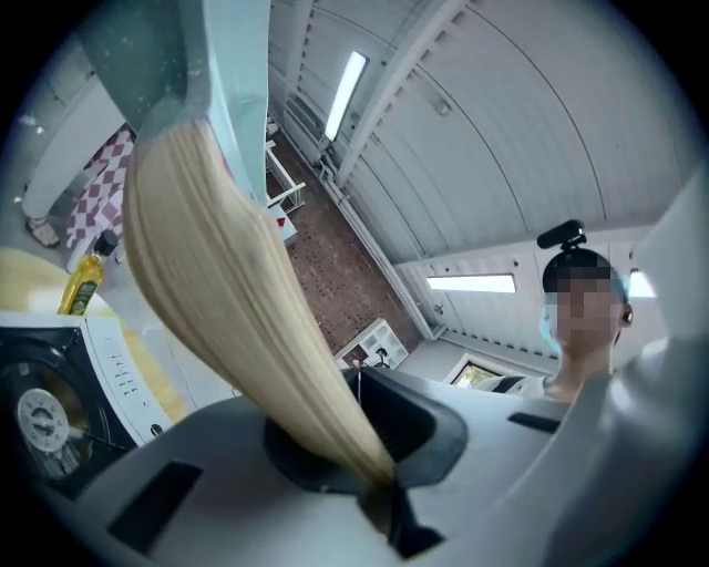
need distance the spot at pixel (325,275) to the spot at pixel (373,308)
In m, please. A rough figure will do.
Somewhere around 1.10 m.
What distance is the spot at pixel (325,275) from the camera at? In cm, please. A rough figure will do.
That's 282 cm.
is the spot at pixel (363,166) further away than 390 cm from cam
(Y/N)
N
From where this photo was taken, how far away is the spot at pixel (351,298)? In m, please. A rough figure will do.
Maybe 2.96 m.
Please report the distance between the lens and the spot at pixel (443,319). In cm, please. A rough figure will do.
Roughly 303 cm from the viewpoint.
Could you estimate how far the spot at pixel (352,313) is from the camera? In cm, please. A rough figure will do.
Somewhere near 296 cm.
